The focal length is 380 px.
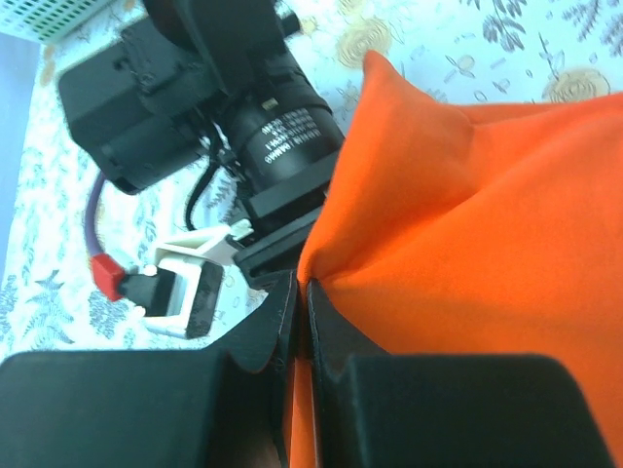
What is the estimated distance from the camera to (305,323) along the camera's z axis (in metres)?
0.127

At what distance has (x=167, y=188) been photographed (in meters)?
0.347

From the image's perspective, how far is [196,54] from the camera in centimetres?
17.3

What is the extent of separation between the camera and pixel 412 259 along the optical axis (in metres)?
0.165

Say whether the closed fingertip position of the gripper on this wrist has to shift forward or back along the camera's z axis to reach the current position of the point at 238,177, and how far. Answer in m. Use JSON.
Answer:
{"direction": "forward", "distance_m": 0.054}

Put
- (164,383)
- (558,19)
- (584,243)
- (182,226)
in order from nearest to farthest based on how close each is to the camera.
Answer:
1. (164,383)
2. (584,243)
3. (558,19)
4. (182,226)

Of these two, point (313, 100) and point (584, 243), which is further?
point (313, 100)

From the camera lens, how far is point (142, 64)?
0.176 meters

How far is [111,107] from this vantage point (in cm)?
17.8

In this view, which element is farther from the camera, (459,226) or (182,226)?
(182,226)

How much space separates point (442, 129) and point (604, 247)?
8.3cm

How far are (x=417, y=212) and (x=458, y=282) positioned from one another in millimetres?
35

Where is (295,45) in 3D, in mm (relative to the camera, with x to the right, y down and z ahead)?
(-7, -154, 305)

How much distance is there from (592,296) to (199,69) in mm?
192

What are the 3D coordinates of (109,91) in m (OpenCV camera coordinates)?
(-0.091, -0.068, 0.176)

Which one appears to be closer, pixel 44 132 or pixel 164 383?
pixel 164 383

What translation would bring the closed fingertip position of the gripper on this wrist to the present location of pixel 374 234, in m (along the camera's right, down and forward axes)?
(0.032, -0.019, 0.015)

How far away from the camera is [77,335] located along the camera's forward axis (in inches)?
14.65

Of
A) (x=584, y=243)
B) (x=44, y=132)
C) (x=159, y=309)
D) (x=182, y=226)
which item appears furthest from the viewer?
(x=44, y=132)

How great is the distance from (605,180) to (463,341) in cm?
8.9

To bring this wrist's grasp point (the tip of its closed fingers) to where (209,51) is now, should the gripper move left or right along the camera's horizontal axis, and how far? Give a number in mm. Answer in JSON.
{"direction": "left", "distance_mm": 35}

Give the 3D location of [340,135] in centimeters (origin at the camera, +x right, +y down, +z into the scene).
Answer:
(1.8, -5.2, 19.3)

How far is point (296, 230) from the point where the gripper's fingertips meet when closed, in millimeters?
28

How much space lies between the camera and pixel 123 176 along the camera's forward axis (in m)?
0.203

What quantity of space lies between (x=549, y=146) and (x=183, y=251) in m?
0.174

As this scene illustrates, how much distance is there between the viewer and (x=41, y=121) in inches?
19.14

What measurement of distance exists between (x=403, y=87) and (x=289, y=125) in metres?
0.056
